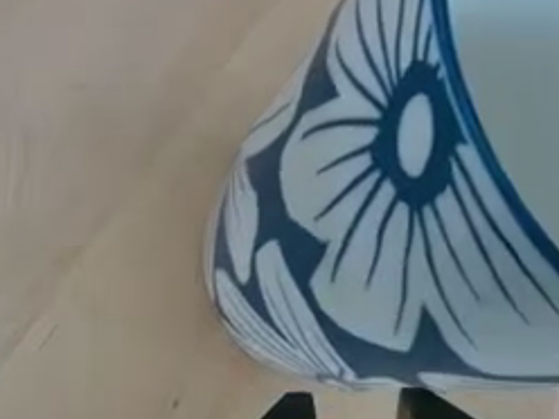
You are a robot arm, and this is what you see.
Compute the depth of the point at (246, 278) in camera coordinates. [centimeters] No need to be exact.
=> 15
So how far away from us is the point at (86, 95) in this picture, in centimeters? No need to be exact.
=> 18
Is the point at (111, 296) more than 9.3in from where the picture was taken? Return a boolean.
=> false
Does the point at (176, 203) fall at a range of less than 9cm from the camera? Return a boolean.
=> false
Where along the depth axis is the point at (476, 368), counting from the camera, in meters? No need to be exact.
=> 0.11
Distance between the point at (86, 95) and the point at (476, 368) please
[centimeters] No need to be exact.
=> 12
